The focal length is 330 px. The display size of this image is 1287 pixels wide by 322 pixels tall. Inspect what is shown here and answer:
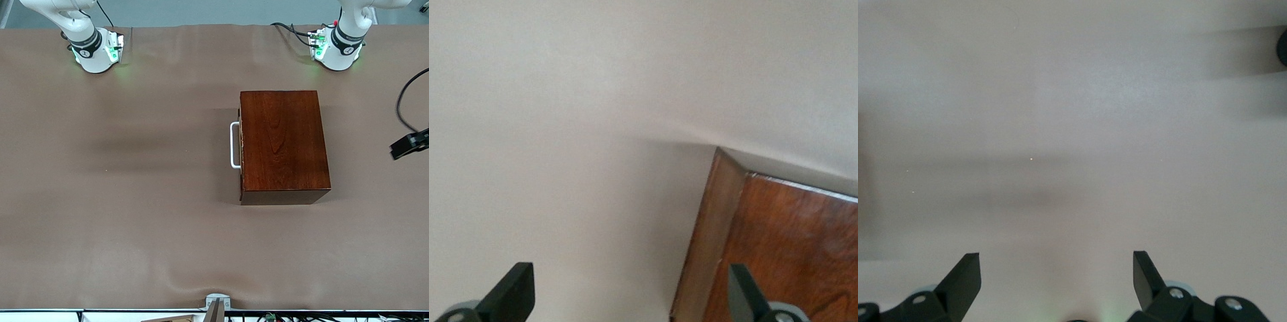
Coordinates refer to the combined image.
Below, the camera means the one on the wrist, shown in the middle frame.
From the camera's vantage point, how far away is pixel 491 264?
25.39 inches

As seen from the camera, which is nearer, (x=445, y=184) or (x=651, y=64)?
(x=651, y=64)

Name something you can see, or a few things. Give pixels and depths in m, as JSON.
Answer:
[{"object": "box", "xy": [819, 271], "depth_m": 0.390}]

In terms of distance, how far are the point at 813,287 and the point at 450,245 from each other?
0.627 meters

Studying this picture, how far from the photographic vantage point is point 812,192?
1.224ft

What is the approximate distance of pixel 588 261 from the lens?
24.92 inches

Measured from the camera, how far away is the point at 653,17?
1.803 ft

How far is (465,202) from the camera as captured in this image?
0.625 meters

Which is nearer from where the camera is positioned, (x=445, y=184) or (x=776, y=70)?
(x=776, y=70)

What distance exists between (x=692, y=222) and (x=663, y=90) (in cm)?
24.3

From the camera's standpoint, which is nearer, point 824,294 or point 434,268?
point 824,294

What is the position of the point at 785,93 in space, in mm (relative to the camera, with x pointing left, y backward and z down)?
(-244, -559, -115)

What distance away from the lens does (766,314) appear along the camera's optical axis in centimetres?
11.2

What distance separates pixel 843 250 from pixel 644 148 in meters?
0.337

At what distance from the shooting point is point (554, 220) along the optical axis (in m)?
0.622

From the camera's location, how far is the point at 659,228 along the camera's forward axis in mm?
614

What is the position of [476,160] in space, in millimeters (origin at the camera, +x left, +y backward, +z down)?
(306, -610, -1)

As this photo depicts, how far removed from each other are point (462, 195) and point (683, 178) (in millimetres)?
412
